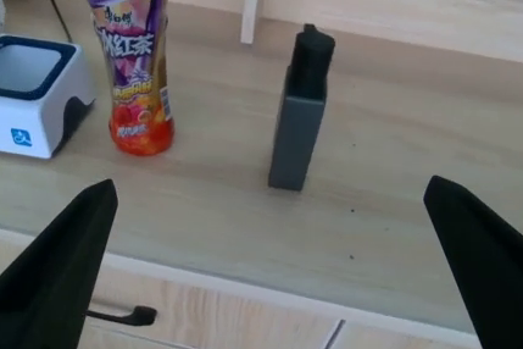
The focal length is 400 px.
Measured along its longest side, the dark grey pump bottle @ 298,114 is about 13.9 cm.
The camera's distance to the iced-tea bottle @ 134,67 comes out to 33.1 cm.
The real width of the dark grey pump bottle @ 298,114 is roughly 3.4 cm.
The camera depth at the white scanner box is 35.8 cm.
